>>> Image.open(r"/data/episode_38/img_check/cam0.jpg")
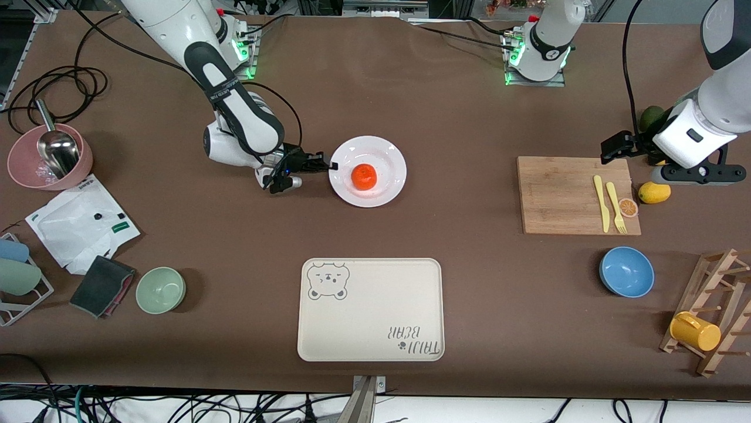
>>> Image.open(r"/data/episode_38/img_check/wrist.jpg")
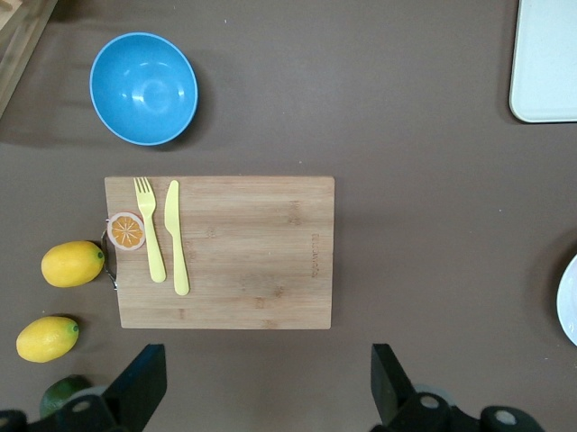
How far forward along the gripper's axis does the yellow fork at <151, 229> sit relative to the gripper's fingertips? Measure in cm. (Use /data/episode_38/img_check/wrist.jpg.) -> Looks like 34.3 cm.
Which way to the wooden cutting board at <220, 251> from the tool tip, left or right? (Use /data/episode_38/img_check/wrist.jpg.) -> For the wooden cutting board at <220, 251>, it's left.
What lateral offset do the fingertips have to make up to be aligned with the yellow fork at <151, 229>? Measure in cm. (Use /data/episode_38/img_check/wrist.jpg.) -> Should be 19.4 cm to the left.
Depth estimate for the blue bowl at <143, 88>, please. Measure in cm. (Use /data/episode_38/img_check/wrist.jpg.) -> I'd say 46.9 cm.
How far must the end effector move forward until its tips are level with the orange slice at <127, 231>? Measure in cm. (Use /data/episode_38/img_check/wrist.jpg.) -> Close to 34.6 cm.
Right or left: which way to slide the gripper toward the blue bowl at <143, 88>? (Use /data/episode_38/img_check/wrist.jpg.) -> That's left.
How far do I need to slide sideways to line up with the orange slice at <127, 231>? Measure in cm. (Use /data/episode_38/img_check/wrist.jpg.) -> Something like 22.9 cm to the left.
